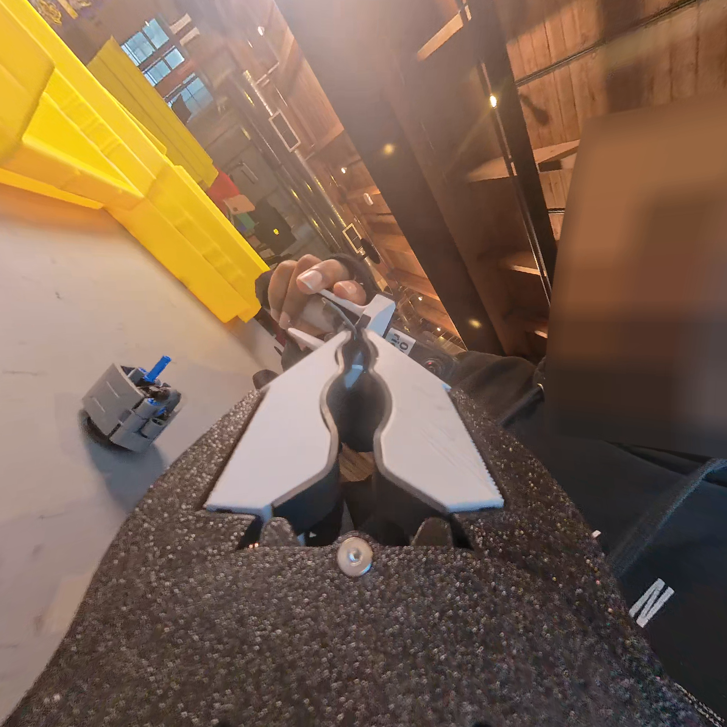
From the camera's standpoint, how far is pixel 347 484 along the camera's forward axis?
16.23 inches

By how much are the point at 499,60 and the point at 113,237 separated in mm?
3240

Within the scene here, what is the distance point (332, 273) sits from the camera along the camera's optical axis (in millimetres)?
211

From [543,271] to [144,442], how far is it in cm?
404.4

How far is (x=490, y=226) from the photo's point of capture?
404.0 centimetres

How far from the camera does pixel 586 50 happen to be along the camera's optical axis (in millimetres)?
2120

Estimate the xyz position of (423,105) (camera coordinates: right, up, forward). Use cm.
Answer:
(64.1, 277.3, 327.7)

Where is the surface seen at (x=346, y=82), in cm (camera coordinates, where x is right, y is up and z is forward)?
(-18.2, 296.8, 322.0)

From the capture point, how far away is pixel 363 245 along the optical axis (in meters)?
4.30

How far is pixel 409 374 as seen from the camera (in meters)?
0.10

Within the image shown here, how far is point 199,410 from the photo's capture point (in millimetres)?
252

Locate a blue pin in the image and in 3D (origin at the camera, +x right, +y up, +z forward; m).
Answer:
(158,370), at (-0.117, -0.004, 0.174)

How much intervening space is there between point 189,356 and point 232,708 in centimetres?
31.6

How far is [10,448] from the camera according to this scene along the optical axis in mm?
122

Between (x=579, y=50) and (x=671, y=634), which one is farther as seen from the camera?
(x=579, y=50)

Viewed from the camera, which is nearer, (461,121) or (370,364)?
(370,364)

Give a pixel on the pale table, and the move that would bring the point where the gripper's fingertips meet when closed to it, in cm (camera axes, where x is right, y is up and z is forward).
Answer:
(59, 314), offset (-19.5, 1.7, 4.2)

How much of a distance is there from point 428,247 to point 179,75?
402.4cm
